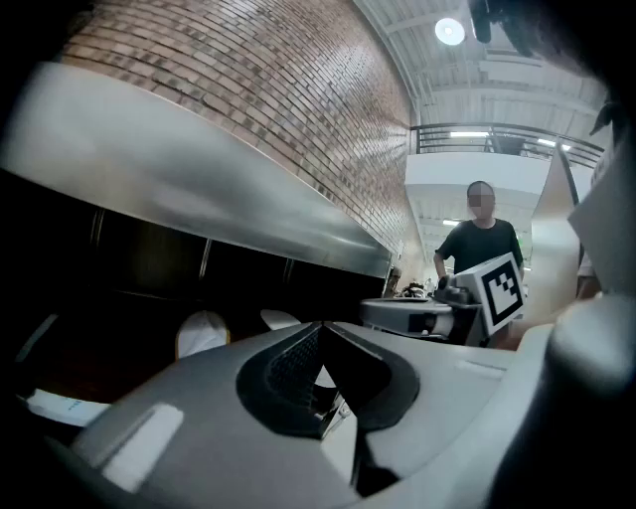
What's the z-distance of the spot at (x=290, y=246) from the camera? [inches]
5.5 in
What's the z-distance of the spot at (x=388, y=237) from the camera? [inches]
68.1 in
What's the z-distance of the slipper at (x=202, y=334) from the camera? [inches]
8.4 in
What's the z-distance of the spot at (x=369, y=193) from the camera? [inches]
48.9 in
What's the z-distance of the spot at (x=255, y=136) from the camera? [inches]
20.0 in
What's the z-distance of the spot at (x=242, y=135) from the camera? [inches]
18.6 in
